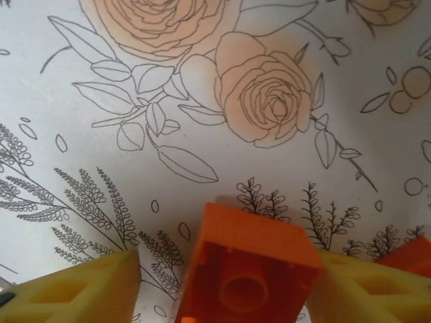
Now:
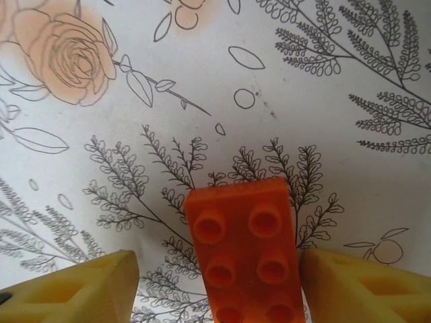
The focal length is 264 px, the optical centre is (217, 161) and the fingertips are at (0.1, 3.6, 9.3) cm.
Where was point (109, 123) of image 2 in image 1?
[275, 170]
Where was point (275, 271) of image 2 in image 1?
out of view
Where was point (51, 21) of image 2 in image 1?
[264, 55]
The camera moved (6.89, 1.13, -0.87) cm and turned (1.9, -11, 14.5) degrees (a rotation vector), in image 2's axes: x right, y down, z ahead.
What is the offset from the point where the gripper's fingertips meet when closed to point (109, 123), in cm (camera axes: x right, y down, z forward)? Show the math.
In image 1: (275, 170)
Lens distortion: small
Corrected for the turn = (275, 170) rotated by (-1.9, 11, -14.5) degrees = (332, 157)
Disparity in x = 332 - 109 = 223 px
Pixels from centre = 332 - 217 = 115 px
Depth = (focal length * move right - pixels from centre * move ahead) / disparity = (264 * 6.89 - 115 * (-0.87)) / 223 = (1818.96 - (-100.05)) / 223 = 1919.01 / 223 = 8.6 cm
Right of the camera = (x - centre x) * depth / focal length = (109 - 217) * 8.6 / 264 = -3.5 cm
Down from the camera = (y - centre y) * depth / focal length = (123 - 161) * 8.6 / 264 = -1.2 cm
From the fingertips = (right, down, depth) - fingertips = (-3.5, -1.2, 8.6) - (0.1, 3.6, 9.3) = (-3.6, -4.8, -0.7) cm
Between the fingers? no
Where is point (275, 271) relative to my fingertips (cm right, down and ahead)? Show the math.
In image 1: out of view, so can't triangulate
Estimated depth: about 8.0 cm
Right of the camera = (x - centre x) * depth / focal length = (275 - 217) * 8.0 / 264 = 1.8 cm
Down from the camera = (y - centre y) * depth / focal length = (271 - 161) * 8.0 / 264 = 3.3 cm
From the fingertips = (right, down, depth) - fingertips = (1.8, 3.3, 8.0) - (0.1, 3.6, 9.3) = (1.7, -0.3, -1.3) cm
Between the fingers? yes
